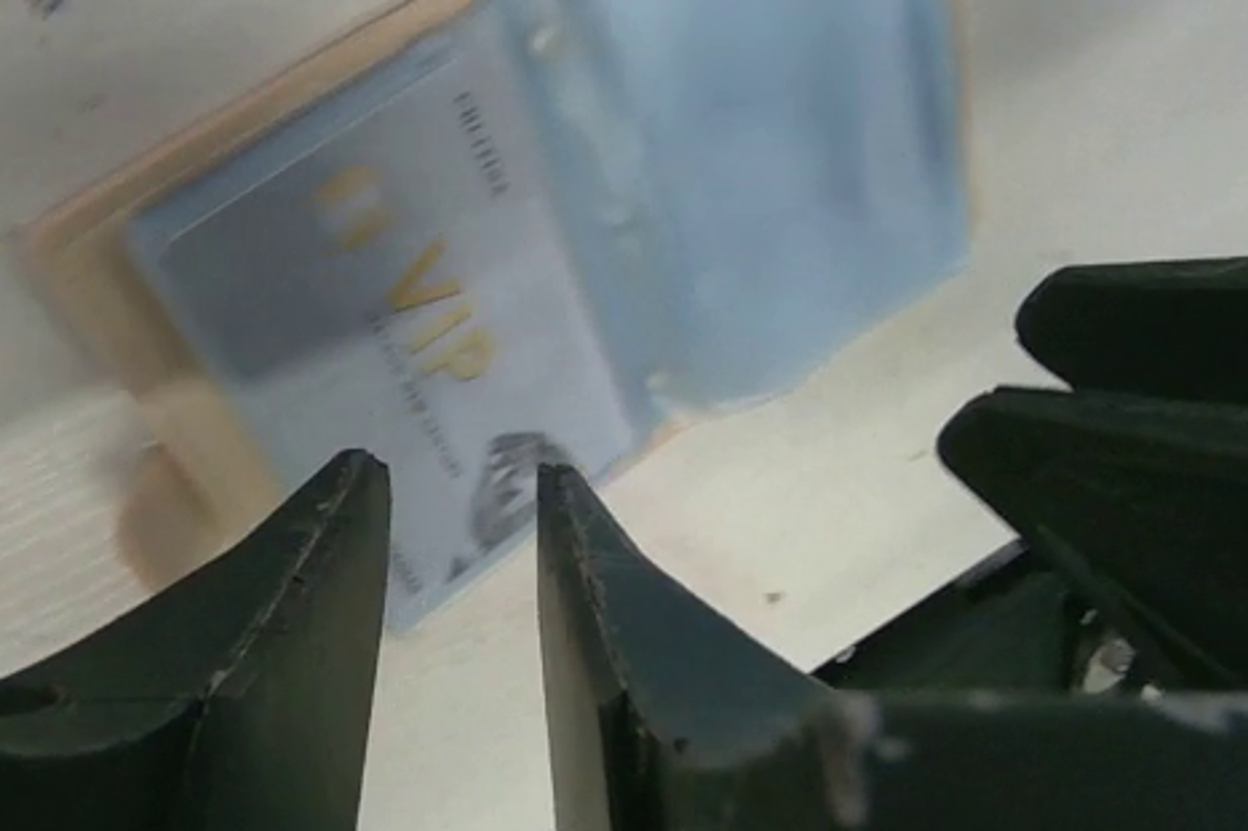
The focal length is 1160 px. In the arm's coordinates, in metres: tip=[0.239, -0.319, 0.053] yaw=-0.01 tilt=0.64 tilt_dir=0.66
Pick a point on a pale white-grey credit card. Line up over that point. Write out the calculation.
Pale white-grey credit card: at (356, 268)
Spot straight below the gripper: (329, 346)
Gap right in the image ≈ 0.005 m
Gap up in the image ≈ 0.012 m
Image right, in the arm's axes = (cos(yaw), sin(yaw)) = (cos(-0.01), sin(-0.01)) = (1.000, -0.010)
Image up, in the arm's axes = (-sin(yaw), cos(yaw)) = (0.010, 1.000)
Move = gap right × image right + gap up × image up = 0.005 × (1.000, -0.010) + 0.012 × (0.010, 1.000) = (0.005, 0.012) m
Goal = tip + move = (0.239, -0.319) + (0.005, 0.012) = (0.244, -0.307) m
Distance to move = √(0.005² + 0.012²) = 0.013 m
Lined up already (within 0.02 m)? 0.013 < 0.02, so yes
